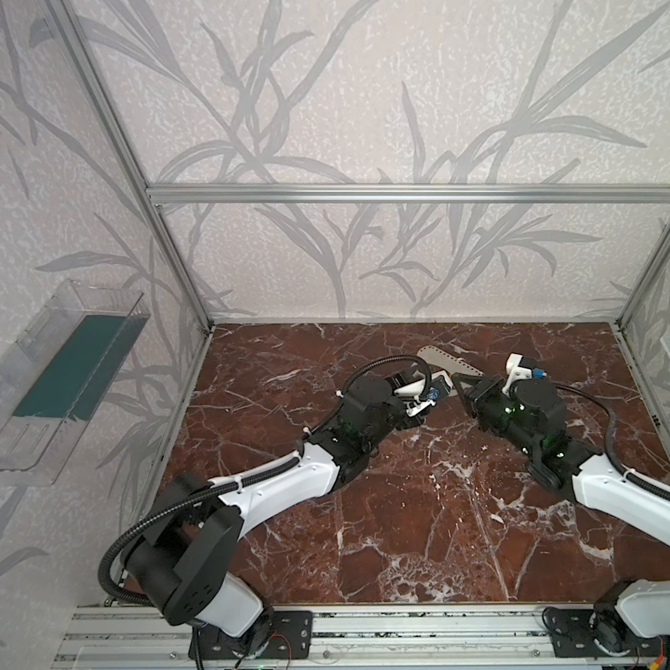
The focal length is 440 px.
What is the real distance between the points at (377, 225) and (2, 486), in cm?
84.1
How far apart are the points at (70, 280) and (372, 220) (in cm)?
61.0
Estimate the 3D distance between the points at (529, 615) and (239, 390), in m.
0.80
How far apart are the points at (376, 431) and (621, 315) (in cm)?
92.1
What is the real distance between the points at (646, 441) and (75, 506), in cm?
117.3
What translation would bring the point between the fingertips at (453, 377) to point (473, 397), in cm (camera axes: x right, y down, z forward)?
1.9, 2.9, -10.3
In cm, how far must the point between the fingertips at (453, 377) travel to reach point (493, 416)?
12.6
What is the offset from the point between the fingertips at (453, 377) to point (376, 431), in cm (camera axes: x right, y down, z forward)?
-13.7, 8.0, -11.7
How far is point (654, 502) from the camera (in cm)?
50.9
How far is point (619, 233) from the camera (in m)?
1.08
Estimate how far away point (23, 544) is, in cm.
68.0
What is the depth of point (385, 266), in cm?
114.3
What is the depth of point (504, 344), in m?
1.20
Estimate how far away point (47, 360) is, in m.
0.71
